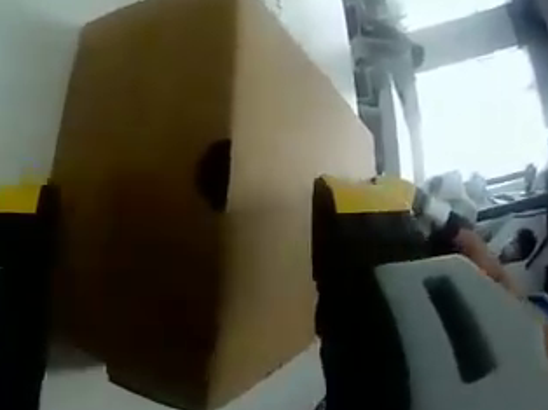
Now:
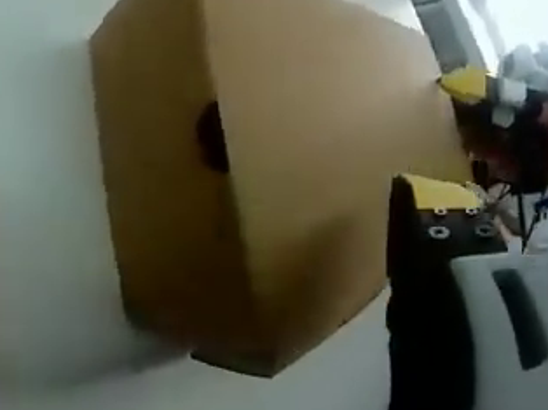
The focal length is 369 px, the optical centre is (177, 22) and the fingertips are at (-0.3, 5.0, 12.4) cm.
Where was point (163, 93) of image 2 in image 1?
[168, 111]
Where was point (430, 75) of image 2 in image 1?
[367, 172]
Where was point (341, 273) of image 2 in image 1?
[275, 326]
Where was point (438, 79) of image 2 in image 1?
[373, 178]
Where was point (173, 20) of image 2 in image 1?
[205, 44]
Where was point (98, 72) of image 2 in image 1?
[82, 64]
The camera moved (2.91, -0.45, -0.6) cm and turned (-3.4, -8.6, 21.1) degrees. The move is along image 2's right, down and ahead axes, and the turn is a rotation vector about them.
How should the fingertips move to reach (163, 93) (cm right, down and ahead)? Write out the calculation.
Same point in image 1: (168, 111)
Lens distortion: small
With the camera's turn undone = (168, 111) rotated by (3.4, 8.6, -21.1) degrees = (251, 77)
Shift in x = 251 − 163 = 88 px
Pixels from centre = 251 − 177 = 74 px
Depth = (focal length × move right − pixels from centre × move ahead) / shift = (369 × 2.91 − 74 × (-0.6)) / 88 = (1073.79 − (-44.4)) / 88 = 1118.19 / 88 = 12.7 cm
Right of the camera = (x − centre x) × depth / focal length = (163 − 177) × 12.7 / 369 = -0.5 cm
Down from the camera = (y − centre y) × depth / focal length = (93 − 22) × 12.7 / 369 = 2.4 cm
From the fingertips = (right, down, depth) − fingertips = (-0.5, 2.4, 12.7) − (-0.3, 5.0, 12.4) = (-0.2, -2.6, 0.3) cm
Would closing now pinch that exact spot? no
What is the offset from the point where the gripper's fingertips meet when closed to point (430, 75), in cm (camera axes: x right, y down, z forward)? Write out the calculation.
Same point in image 1: (367, 172)
Lens distortion: noticeable, but triangulation still works here
With the camera's turn undone = (367, 172) rotated by (3.4, 8.6, -21.1) degrees = (481, 67)
Shift in x = 481 − 430 = 51 px
Pixels from centre = 481 − 177 = 304 px
Depth = (focal length × move right − pixels from centre × move ahead) / shift = (369 × 2.91 − 304 × (-0.6)) / 51 = (1073.79 − (-182.4)) / 51 = 1256.19 / 51 = 24.6 cm
Right of the camera ≈ 20.5 cm
Down from the camera ≈ 4.3 cm
From the fingertips = (right, down, depth) − fingertips = (20.5, 4.3, 24.6) − (-0.3, 5.0, 12.4) = (20.8, -0.7, 12.2) cm
Would closing now pinch that exact spot? no
